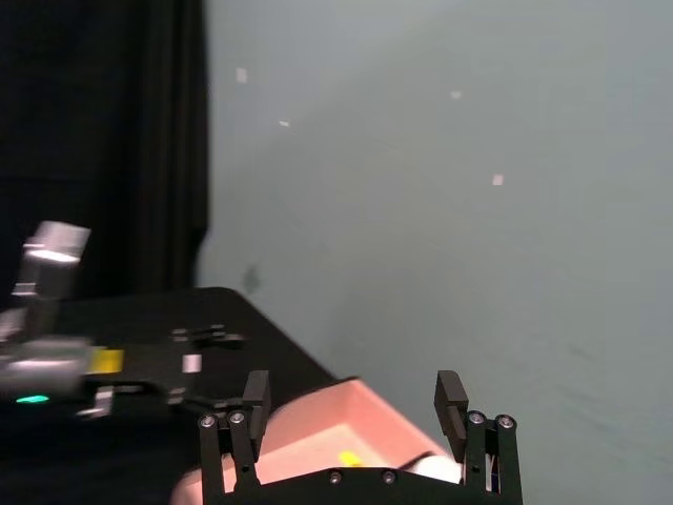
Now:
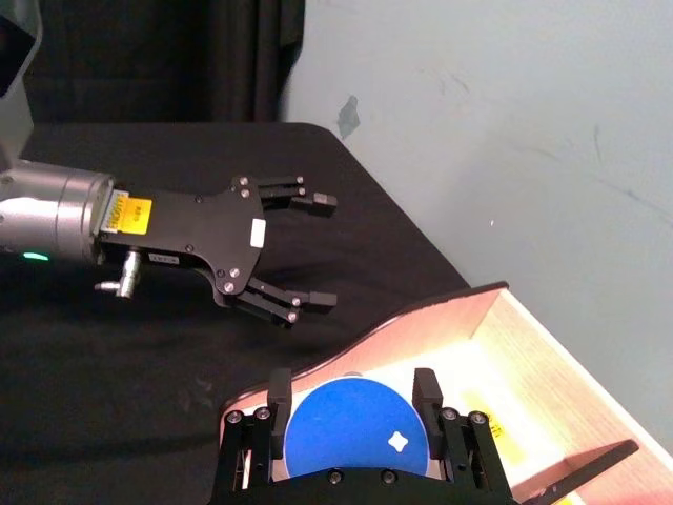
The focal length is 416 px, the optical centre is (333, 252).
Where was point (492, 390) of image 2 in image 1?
[359, 450]
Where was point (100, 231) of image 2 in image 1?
[85, 374]
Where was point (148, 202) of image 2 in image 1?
[121, 351]
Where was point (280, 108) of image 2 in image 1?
[194, 276]
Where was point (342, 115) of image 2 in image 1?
[246, 278]
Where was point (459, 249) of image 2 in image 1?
[344, 369]
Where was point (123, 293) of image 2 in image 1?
[104, 413]
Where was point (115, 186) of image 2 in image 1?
[93, 344]
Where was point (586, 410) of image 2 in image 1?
[406, 442]
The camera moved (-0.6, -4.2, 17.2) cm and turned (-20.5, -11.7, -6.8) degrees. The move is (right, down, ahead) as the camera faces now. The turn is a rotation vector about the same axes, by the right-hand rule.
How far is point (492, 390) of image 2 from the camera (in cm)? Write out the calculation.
Same point in image 1: (359, 450)
Lens distortion: small
Corrected for the turn = (359, 450) rotated by (20.5, 11.7, 6.8) degrees = (427, 297)
Shift in y = 297 - 390 = -93 px
Pixels from centre = 297 - 252 = 45 px
Depth = (focal length * move down - pixels from centre * move ahead) / shift = (416 * (-4.2) - 45 * 17.2) / (-93) = (-1747.2 - 774) / (-93) = -2521.2 / (-93) = 27.1 cm
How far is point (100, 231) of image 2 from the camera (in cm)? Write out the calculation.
Same point in image 1: (85, 374)
Lens distortion: small
Corrected for the turn = (85, 374) rotated by (20.5, 11.7, 6.8) degrees = (191, 196)
Shift in x = 191 - 100 = 91 px
Pixels from centre = 191 - 333 = -142 px
Depth = (focal length * move right - pixels from centre * move ahead) / shift = (416 * (-0.6) - (-142) * 17.2) / 91 = (-249.6 - (-2442.4)) / 91 = 2192.8 / 91 = 24.1 cm
